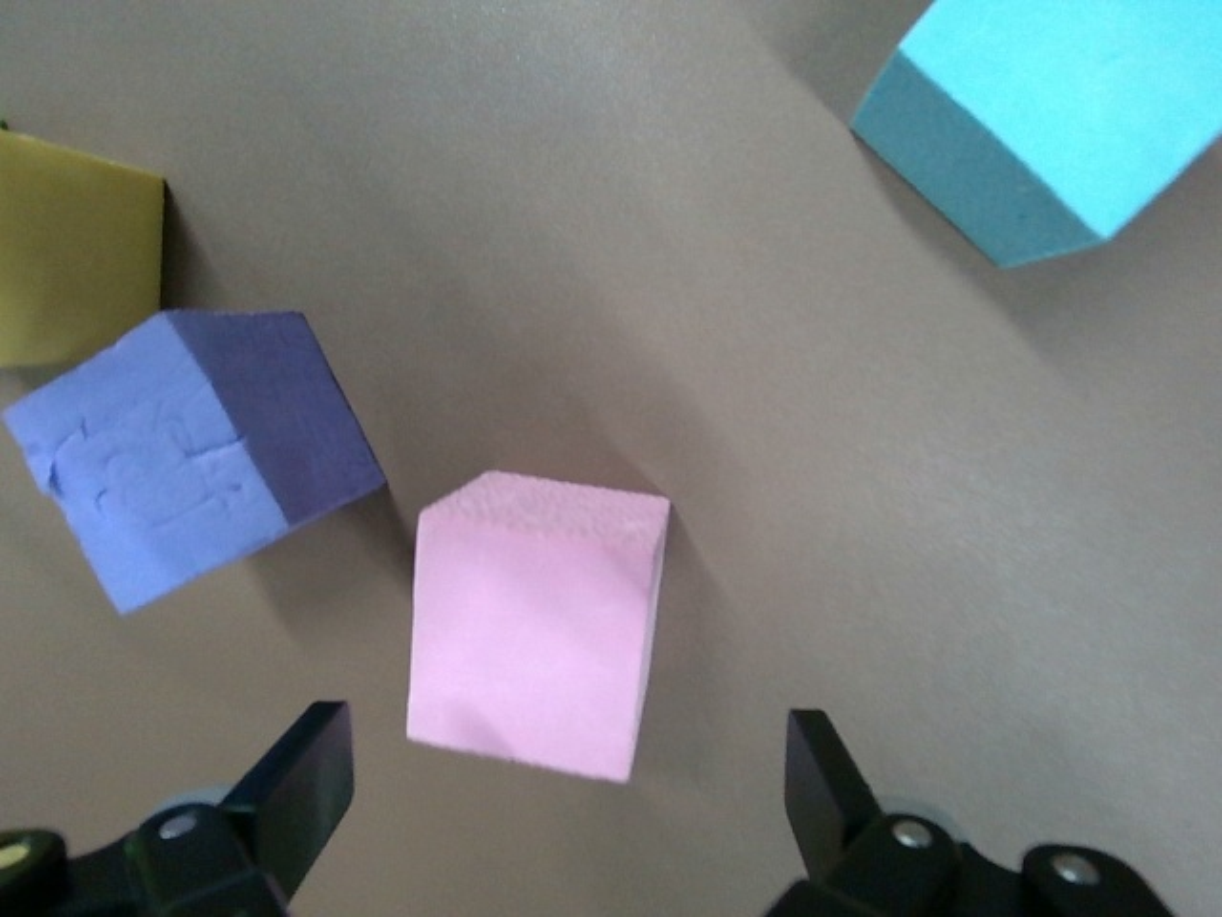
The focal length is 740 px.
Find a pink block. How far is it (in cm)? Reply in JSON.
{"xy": [537, 572], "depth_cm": 18.1}
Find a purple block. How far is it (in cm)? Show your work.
Location: (205, 434)
Opposite edges: (134, 329), (248, 553)
Span in the image = √((248 − 134)² + (553 − 329)²) = 251 px
Physical span ≈ 6.2 cm
Distance from the camera = focal length × physical span ÷ span in the image = 740 × 6.2 ÷ 251 = 18.3 cm
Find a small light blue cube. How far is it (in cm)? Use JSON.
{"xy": [1041, 119], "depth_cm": 15.1}
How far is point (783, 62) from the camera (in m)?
0.205
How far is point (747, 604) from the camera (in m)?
0.236
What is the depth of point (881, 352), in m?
0.216
